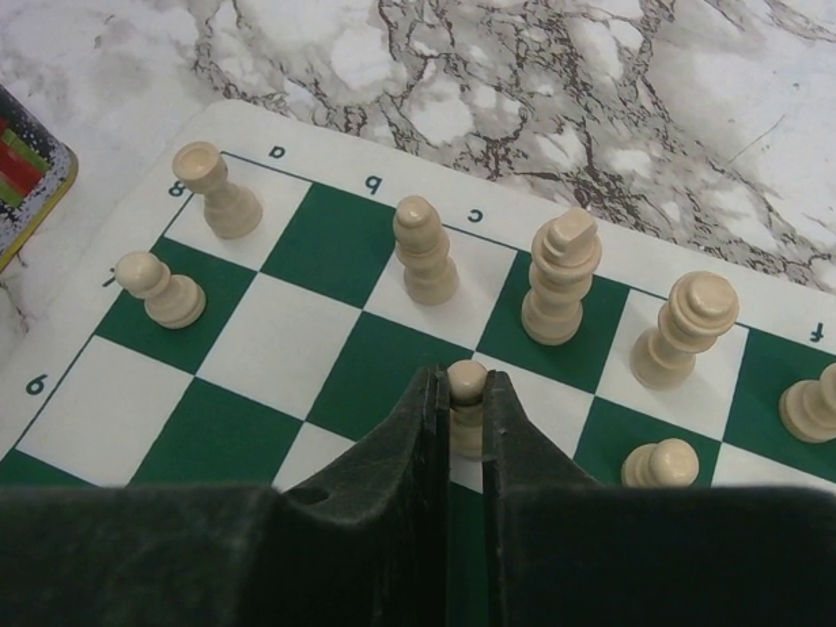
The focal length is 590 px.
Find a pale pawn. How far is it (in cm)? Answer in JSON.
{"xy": [171, 294], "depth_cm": 17.2}
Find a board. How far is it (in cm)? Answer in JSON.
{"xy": [235, 399], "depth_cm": 17.0}
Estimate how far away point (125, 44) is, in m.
0.23
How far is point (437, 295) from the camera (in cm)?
17.7
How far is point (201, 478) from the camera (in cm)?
16.1
